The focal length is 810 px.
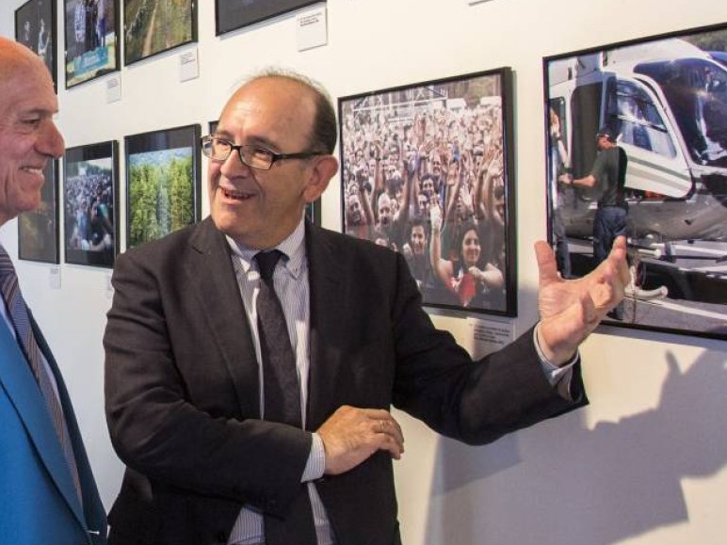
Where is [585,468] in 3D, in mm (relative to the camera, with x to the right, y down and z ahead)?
(460, 407, 1705)

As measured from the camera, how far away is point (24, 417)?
1.31 meters

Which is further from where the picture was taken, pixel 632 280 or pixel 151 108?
pixel 151 108

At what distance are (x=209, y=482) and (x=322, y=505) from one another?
248 mm

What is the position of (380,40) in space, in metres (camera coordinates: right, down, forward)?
(0.04, -0.60, 2.09)

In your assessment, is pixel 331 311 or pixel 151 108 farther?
pixel 151 108

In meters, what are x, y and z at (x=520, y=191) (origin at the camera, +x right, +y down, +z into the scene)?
(0.34, -0.18, 1.78)

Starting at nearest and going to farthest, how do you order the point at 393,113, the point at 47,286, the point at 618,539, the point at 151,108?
the point at 618,539
the point at 393,113
the point at 151,108
the point at 47,286

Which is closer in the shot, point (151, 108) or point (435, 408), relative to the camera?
point (435, 408)

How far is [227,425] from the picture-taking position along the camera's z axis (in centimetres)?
150

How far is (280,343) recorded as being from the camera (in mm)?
1656

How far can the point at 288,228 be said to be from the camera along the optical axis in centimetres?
176

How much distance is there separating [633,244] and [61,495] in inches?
44.3

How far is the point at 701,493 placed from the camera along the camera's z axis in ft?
4.91

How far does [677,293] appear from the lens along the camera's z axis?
4.90 feet

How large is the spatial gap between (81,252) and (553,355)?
8.94ft

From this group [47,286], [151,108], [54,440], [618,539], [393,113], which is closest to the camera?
[54,440]

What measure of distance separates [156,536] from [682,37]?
137 cm

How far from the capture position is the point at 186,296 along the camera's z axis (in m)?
1.66

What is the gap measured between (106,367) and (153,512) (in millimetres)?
310

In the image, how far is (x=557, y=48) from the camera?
5.49 ft

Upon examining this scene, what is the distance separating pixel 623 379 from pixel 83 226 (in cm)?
278

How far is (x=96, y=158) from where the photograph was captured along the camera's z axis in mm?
3622
